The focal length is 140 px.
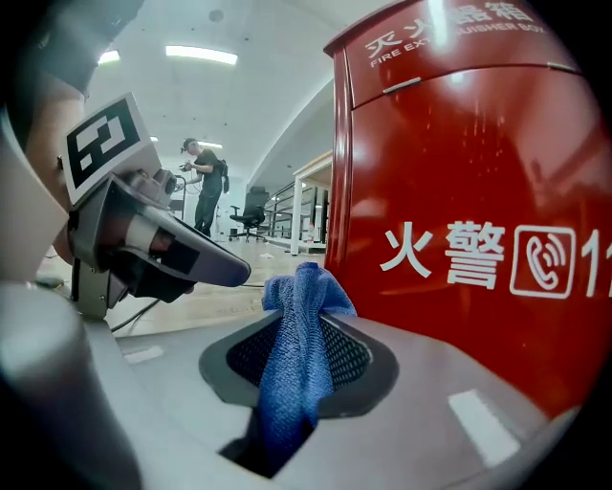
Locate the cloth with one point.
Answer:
(297,355)

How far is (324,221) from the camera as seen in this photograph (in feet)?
5.42

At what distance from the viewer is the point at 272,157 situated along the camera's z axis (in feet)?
11.05

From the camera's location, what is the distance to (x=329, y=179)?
117.0 cm

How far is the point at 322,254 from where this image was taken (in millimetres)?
1444
